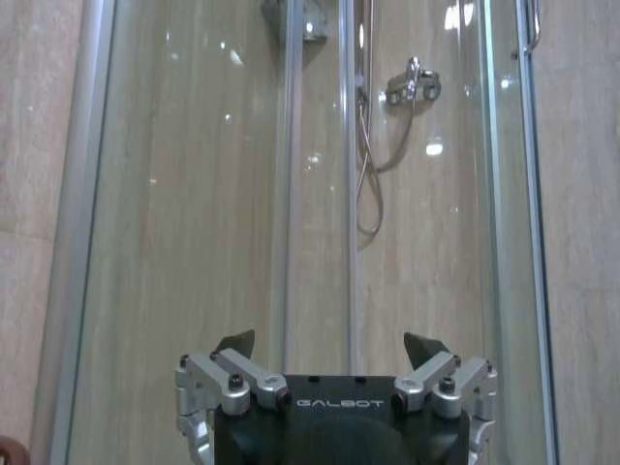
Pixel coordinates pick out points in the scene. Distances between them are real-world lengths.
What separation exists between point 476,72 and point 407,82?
0.871 ft

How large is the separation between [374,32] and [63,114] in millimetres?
1241

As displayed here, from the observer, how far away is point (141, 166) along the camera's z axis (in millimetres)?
492

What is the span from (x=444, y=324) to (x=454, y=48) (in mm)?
839

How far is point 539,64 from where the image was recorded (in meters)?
1.13

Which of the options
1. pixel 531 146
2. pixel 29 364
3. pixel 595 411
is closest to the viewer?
pixel 29 364

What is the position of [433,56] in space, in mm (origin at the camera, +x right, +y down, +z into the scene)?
(501, -563, 1317)

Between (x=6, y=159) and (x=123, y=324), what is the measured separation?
0.25 metres

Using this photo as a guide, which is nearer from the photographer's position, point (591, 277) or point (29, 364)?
point (29, 364)

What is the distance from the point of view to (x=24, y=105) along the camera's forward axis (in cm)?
49.0

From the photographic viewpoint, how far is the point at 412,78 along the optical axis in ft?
4.29

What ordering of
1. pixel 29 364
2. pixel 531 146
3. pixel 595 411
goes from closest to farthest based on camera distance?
pixel 29 364 < pixel 531 146 < pixel 595 411

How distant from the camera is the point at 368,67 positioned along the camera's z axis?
139.6cm

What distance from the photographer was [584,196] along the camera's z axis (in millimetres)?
1106

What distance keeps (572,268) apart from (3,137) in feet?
4.95

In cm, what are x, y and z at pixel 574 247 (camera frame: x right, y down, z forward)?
(91.5, 3.1, 109.6)

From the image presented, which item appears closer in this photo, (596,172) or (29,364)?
(29,364)

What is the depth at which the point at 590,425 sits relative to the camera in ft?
3.37

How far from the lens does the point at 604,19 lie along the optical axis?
1.15m

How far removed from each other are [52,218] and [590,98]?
160.0cm

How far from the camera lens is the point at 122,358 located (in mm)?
459

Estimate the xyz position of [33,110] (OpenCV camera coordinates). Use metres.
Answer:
(-0.448, -0.149, 0.501)

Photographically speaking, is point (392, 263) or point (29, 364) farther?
point (392, 263)
